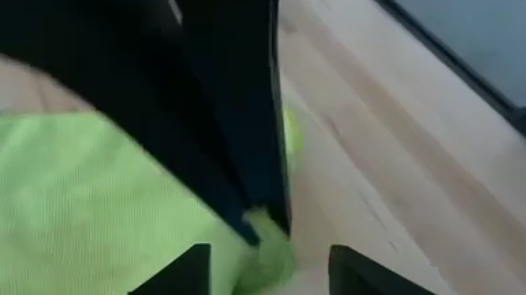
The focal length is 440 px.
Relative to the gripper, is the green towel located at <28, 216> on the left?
yes
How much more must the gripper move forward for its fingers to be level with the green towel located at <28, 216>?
17.0 cm more.
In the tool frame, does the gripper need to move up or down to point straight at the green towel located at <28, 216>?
Move the gripper down.
